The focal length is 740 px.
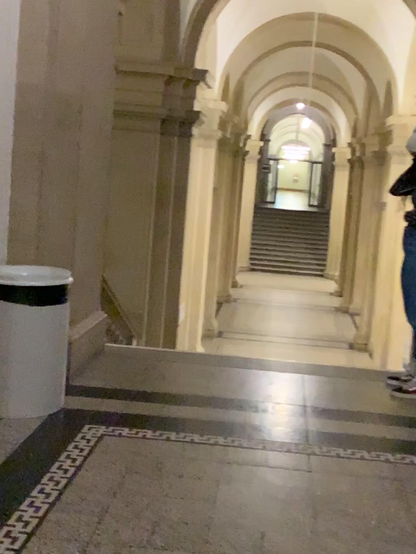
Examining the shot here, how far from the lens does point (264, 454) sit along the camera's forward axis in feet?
11.6

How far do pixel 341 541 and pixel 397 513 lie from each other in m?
0.37

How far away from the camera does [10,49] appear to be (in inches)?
160

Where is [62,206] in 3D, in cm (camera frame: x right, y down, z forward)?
(-86, -42, 443)

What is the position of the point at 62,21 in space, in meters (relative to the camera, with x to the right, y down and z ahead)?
(-0.84, -1.48, 4.24)

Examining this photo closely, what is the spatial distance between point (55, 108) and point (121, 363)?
166 centimetres

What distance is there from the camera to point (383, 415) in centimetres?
419

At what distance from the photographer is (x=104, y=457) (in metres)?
3.37

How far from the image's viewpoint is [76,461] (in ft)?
10.9

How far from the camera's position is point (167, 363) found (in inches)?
194

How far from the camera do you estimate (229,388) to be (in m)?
4.54

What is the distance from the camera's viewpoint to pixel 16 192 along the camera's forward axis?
4.25 meters

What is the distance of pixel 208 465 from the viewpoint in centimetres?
336

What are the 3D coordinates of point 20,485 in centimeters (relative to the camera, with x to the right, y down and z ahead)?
(-74, 83, 306)
